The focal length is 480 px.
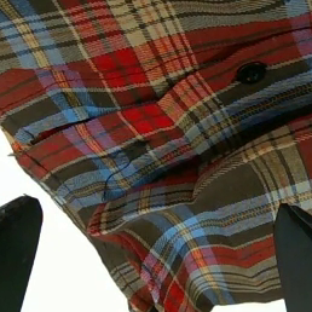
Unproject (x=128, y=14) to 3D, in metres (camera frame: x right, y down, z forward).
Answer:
(-0.010, -0.054, 0.184)

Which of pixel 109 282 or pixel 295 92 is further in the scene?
pixel 109 282

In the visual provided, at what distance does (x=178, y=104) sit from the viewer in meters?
0.211

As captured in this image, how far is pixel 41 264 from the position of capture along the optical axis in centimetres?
30.5

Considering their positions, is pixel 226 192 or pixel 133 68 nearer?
pixel 133 68

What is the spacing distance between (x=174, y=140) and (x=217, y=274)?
10.5 cm

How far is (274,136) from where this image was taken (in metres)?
0.209

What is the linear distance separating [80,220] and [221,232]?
0.263ft

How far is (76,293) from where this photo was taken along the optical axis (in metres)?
0.322

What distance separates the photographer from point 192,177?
0.230m

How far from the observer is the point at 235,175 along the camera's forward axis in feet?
0.767

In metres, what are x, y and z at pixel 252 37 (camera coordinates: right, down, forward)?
(0.040, -0.049, 0.194)

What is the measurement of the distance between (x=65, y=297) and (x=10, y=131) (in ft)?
0.458

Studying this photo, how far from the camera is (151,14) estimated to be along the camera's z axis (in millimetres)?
185

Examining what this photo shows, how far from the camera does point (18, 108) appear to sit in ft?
0.742

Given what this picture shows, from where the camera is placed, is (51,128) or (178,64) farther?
(51,128)

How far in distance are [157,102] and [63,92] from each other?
0.044 metres
